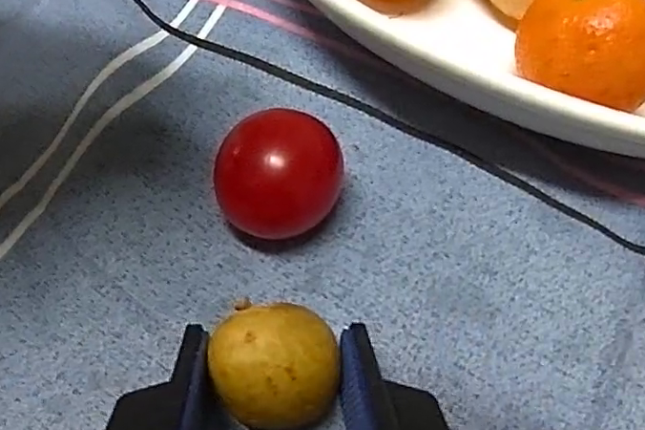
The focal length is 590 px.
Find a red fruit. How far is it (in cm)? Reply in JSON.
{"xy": [281, 159], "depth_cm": 13.2}
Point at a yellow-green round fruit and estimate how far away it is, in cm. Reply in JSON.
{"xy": [271, 356], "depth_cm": 10.7}
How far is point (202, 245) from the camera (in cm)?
14.8
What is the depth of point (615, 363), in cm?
11.7
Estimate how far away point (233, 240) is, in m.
0.149
